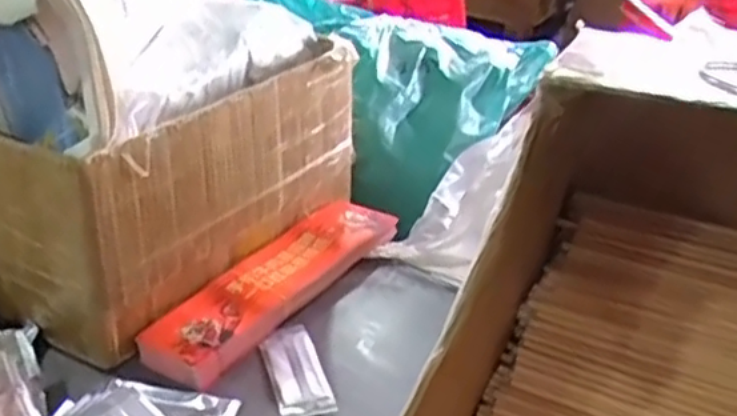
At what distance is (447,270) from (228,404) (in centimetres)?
33.2

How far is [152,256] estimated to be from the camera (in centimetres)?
73.1

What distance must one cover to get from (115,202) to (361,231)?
317 mm

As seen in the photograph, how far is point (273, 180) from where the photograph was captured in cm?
85.4

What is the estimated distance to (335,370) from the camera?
74.6 centimetres

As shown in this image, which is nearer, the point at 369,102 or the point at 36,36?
the point at 36,36

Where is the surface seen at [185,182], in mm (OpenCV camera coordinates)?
(-168, -24, 736)

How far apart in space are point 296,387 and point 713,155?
422 mm

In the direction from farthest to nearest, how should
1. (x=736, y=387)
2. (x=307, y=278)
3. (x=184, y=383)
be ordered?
(x=307, y=278), (x=184, y=383), (x=736, y=387)

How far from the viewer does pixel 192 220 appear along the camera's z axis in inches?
30.05

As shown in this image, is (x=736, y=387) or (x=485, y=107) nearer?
(x=736, y=387)

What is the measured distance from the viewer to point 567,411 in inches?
24.79

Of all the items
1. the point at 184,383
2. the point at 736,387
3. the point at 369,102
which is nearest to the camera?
the point at 736,387

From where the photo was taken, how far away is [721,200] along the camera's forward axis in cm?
76.5

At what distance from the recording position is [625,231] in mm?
744

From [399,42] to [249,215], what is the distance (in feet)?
1.525

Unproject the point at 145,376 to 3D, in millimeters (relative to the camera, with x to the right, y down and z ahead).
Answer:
(-204, 154, 730)

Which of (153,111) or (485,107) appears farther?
(485,107)

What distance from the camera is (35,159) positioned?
0.643 metres

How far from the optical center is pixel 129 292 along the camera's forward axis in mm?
721

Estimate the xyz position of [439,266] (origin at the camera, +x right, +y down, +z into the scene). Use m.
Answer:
(0.081, 0.067, 0.920)

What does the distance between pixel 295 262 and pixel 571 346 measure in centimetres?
31.6

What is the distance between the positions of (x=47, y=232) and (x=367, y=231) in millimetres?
360
